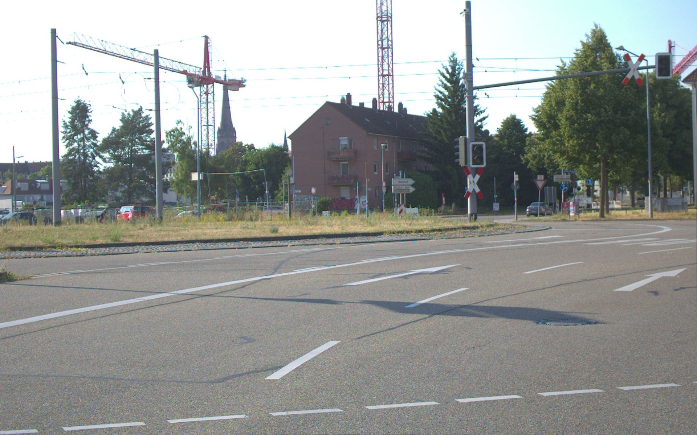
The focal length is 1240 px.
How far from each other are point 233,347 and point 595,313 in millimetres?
5202

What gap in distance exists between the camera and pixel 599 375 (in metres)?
10.4

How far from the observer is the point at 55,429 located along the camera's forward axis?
8.15 m

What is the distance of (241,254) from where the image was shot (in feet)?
92.7

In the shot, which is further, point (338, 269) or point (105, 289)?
point (338, 269)

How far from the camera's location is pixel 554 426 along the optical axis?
323 inches

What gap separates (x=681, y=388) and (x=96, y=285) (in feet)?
40.3

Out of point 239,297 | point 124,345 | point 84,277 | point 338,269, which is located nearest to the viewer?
point 124,345

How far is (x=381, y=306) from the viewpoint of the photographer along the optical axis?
55.0 feet

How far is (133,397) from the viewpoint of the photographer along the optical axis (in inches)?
373

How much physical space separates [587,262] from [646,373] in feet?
46.1

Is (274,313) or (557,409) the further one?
(274,313)

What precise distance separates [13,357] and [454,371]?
426 centimetres

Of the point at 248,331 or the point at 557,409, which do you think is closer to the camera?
the point at 557,409

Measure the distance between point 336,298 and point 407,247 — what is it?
12902mm

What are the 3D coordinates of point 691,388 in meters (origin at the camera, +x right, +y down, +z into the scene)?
(2.71, 1.37, 9.77)

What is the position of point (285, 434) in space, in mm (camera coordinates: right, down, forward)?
(-388, 1401, 7902)

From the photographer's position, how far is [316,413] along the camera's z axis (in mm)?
8702

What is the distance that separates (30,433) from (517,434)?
3.14 m

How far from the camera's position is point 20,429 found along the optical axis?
805 cm

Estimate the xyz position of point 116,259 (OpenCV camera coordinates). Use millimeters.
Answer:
(-5086, 1012, 27558)

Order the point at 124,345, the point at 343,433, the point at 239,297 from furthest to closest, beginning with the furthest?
the point at 239,297 → the point at 124,345 → the point at 343,433

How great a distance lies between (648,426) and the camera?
824cm
